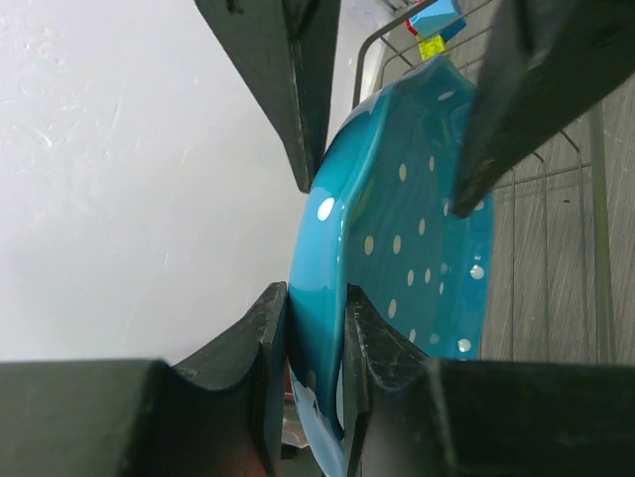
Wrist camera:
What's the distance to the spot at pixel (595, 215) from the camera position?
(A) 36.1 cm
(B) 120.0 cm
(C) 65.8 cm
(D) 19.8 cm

A

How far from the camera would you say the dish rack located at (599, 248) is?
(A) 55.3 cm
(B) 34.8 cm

B

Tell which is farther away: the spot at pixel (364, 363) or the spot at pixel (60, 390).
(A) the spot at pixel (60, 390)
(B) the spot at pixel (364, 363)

B

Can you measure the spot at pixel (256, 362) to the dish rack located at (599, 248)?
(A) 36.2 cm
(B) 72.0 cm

A

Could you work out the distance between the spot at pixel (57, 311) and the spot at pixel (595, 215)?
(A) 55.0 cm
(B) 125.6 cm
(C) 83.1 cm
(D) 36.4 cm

A

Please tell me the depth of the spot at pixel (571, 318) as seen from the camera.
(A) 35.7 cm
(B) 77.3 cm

A

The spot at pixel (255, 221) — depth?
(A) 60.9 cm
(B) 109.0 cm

A

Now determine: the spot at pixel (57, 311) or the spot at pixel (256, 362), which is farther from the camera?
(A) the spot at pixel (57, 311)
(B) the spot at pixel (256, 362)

A

